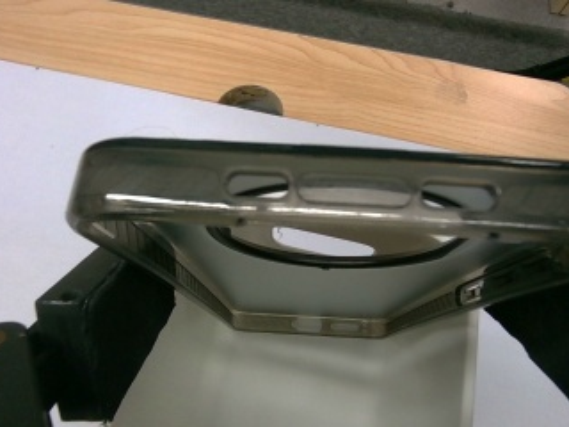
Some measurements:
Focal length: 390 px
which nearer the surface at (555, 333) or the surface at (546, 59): The surface at (555, 333)
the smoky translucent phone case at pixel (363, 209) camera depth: 4.7 centimetres
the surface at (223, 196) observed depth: 4.8 centimetres
